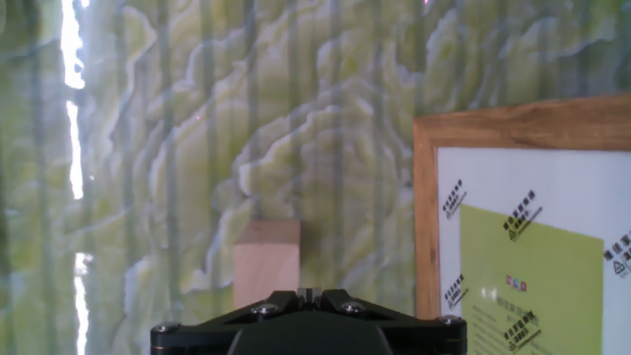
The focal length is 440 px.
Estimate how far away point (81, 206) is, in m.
0.424
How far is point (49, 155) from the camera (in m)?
0.419
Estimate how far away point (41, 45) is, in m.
0.411
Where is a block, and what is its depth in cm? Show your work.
Pixel: (266, 252)
Edge pixels: (234, 263), (299, 263)
Apparent span = 299 - 234 = 65 px
True span ≈ 4.9 cm
Distance = focal length × true span / apparent span = 440 × 4.9 / 65 = 33.2 cm
